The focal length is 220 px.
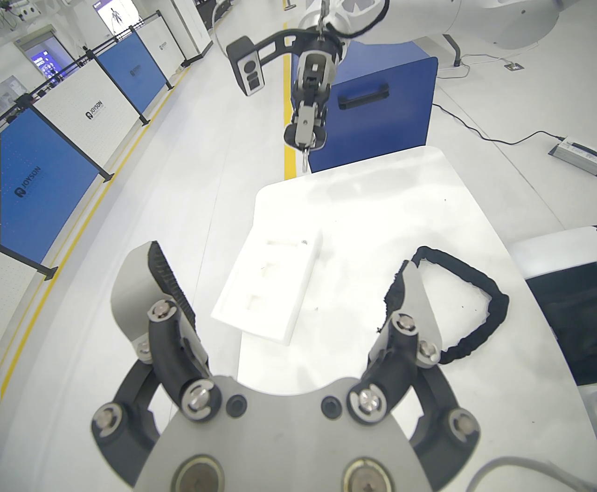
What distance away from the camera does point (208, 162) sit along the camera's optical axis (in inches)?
87.83

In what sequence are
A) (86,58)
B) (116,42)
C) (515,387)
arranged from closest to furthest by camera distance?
(515,387) → (86,58) → (116,42)

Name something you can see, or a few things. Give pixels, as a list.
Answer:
- key (305, 159)

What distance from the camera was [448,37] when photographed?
170.2 cm

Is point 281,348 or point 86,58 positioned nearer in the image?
point 281,348

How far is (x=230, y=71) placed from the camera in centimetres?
368.9

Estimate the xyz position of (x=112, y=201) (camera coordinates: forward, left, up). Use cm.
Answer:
(249.2, 200.2, 56.2)

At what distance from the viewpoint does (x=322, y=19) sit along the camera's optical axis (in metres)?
0.28

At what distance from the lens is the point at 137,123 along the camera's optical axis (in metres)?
3.53

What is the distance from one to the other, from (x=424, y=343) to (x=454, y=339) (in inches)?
16.63

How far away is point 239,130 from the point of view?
239.4 cm

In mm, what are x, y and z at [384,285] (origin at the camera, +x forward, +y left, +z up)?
(490, -218, -79)

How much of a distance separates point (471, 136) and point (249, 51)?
1.79 metres

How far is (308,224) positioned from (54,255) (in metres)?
2.96

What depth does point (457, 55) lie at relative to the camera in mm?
1811

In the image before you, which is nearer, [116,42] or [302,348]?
[302,348]

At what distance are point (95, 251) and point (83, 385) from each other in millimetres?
1251

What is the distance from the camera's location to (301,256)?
1.821 feet
